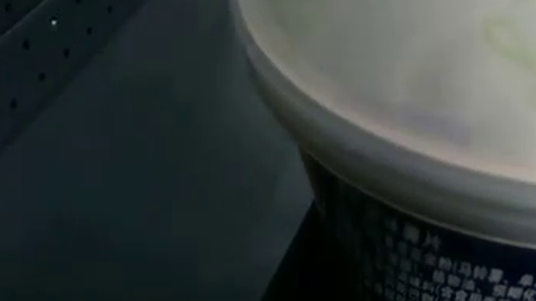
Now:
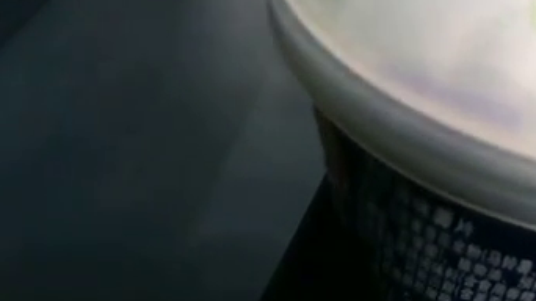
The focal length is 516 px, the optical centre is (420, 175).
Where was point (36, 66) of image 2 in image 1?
[80, 122]
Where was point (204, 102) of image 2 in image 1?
[237, 156]
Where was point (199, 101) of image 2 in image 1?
[233, 154]
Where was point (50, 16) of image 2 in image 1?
[92, 73]
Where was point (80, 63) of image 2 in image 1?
[120, 119]
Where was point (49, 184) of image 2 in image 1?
[94, 239]
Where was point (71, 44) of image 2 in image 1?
[111, 100]
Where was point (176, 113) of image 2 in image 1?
[211, 167]
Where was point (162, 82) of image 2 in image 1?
[197, 136]
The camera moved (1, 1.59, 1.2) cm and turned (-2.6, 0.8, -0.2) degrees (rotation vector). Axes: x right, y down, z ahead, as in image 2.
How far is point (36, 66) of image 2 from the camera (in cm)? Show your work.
Same point in image 1: (80, 122)
Lens distortion: small
Corrected for the turn = (80, 122) rotated by (2.6, -0.8, 0.2) degrees = (68, 96)
Disparity in x = 68 − 36 = 32 px
Pixels from centre = 68 − 420 = -352 px
Depth = (focal length × move right − pixels from centre × move ahead) ÷ disparity = (516 × 1 − (-352) × 1.2) ÷ 32 = (516 − (-422.4)) ÷ 32 = 938.4 ÷ 32 = 29.3 cm
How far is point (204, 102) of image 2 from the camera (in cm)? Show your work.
Same point in image 1: (237, 156)
Lens distortion: small
Corrected for the turn = (237, 156) rotated by (2.6, -0.8, 0.2) degrees = (228, 132)
Disparity in y = 132 − 102 = 30 px
Pixels from centre = 132 − 175 = -43 px
Depth = (focal length × move down − pixels from centre × move ahead) ÷ disparity = (516 × 1.59 − (-43) × 1.2) ÷ 30 = (820.44 − (-51.6)) ÷ 30 = 872.04 ÷ 30 = 29.1 cm
